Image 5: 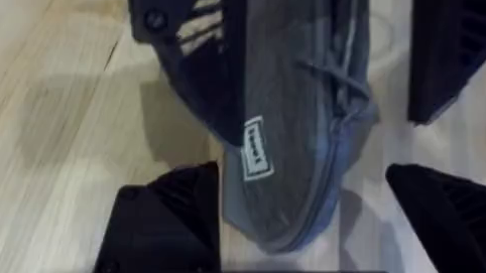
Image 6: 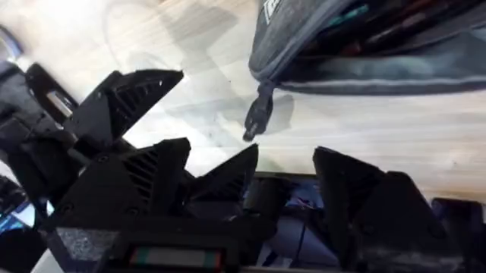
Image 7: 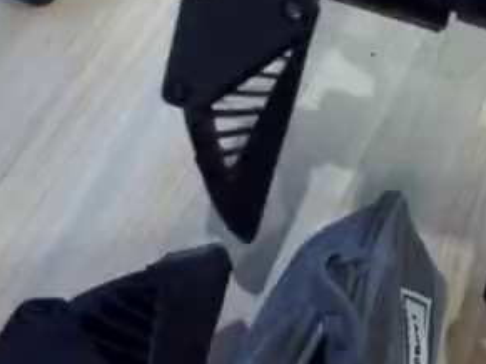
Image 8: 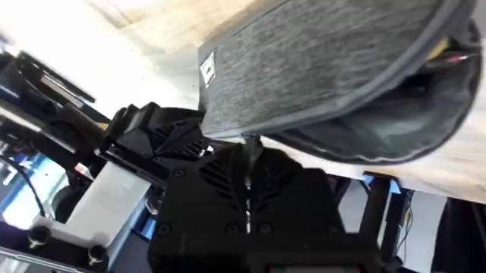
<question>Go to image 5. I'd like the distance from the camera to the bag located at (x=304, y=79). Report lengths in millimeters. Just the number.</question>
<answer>197</answer>
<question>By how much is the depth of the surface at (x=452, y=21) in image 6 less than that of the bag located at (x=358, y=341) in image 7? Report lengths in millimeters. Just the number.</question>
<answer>39</answer>
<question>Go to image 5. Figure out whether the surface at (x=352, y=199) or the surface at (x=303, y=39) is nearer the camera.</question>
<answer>surface at (x=303, y=39)</answer>
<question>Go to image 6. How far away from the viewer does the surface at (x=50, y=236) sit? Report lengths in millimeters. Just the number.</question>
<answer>109</answer>
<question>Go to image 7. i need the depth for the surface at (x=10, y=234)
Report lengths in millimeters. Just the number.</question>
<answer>323</answer>
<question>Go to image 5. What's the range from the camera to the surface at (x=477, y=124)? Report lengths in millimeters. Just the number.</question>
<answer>316</answer>
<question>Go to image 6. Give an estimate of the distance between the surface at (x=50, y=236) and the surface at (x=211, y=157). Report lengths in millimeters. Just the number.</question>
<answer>410</answer>
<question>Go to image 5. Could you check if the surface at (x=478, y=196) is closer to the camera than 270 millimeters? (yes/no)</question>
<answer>yes</answer>
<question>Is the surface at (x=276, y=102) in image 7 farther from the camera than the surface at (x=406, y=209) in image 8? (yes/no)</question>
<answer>no</answer>
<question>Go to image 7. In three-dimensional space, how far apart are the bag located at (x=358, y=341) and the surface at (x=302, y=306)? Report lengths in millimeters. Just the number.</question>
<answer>22</answer>
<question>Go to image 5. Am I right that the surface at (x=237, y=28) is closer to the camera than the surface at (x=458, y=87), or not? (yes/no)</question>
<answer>yes</answer>
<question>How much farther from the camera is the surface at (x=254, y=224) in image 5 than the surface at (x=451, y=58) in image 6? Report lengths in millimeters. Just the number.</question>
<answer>82</answer>
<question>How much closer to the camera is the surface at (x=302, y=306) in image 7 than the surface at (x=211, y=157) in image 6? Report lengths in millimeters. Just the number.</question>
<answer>314</answer>
